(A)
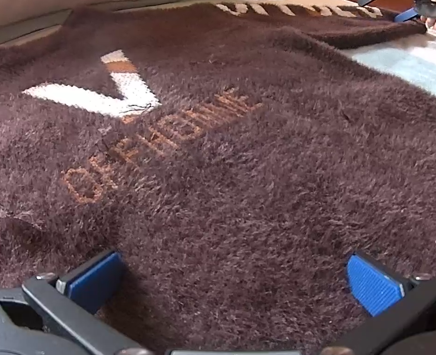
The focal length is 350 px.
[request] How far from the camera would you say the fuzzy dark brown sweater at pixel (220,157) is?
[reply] 0.198 meters.
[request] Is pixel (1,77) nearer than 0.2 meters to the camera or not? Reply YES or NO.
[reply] NO.
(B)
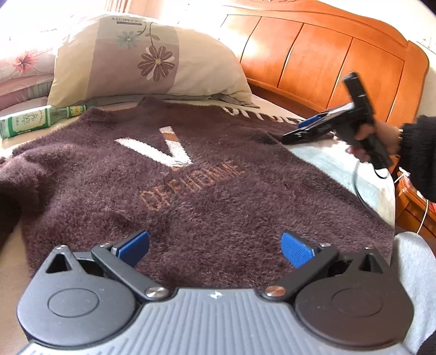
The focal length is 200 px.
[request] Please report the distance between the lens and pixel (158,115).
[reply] 0.386 meters.
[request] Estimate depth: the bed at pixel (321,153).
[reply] 0.465 meters.
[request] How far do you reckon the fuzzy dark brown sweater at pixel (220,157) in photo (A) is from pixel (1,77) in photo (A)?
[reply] 0.248 meters.
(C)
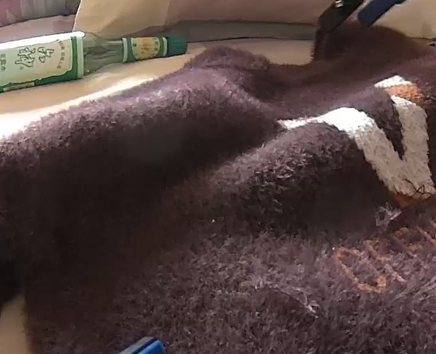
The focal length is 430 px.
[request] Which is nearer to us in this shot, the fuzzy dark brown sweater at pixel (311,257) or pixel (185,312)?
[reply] Pixel (185,312).
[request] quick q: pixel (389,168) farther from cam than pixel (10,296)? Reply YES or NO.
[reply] YES.
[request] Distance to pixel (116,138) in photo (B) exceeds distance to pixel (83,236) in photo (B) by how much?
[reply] 0.149 meters.
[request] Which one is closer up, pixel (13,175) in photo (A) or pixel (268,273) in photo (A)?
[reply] Pixel (268,273) in photo (A).
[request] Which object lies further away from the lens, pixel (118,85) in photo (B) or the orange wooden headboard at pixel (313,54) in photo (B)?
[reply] The orange wooden headboard at pixel (313,54) in photo (B).
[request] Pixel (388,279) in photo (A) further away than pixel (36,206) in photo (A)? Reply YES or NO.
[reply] NO.
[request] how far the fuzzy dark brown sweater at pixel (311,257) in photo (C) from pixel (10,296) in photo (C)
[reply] 0.139 meters.
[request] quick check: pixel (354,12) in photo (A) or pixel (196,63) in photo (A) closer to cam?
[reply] Pixel (196,63) in photo (A).
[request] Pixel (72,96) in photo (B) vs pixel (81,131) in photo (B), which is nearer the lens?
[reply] Pixel (81,131) in photo (B).
